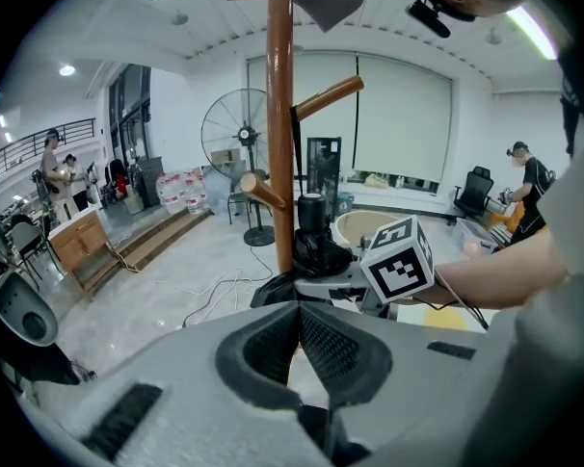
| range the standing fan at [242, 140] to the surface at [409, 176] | 9 ft |
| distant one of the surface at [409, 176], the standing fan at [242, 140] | the surface at [409, 176] |
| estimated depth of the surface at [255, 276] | 4 ft |
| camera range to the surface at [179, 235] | 5 ft |
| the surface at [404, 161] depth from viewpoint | 6 ft |
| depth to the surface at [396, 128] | 6 ft |
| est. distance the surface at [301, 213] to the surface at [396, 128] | 9 ft |
